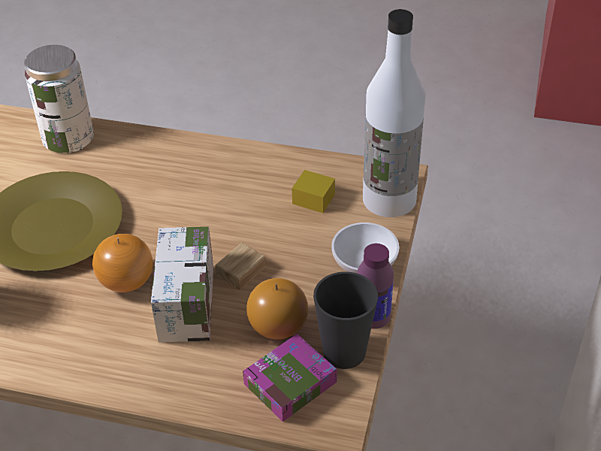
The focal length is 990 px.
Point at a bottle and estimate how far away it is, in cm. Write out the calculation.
Pixel: (394, 125)
Endpoints: (366, 110), (423, 115)
Span in the image = √((423 − 366)² + (115 − 110)²) = 57 px
Actual span ≈ 7.3 cm
Depth = focal length × actual span / span in the image = 990 × 7.3 / 57 = 126.8 cm
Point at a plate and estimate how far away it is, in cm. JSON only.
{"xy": [55, 219], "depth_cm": 137.8}
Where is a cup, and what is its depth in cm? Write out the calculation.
Pixel: (345, 303)
Endpoints: (330, 363), (350, 272)
Span in the image = √((350 − 330)² + (363 − 272)²) = 93 px
Actual span ≈ 11.4 cm
Depth = focal length × actual span / span in the image = 990 × 11.4 / 93 = 121.4 cm
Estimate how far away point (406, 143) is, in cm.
128.5
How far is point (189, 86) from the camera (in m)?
2.636
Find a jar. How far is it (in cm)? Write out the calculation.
Pixel: (58, 98)
Endpoints: (46, 46), (72, 151)
Span in the image = √((72 − 46)² + (151 − 46)²) = 108 px
Actual span ≈ 16.0 cm
Depth = focal length × actual span / span in the image = 990 × 16.0 / 108 = 146.7 cm
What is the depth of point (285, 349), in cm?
117.7
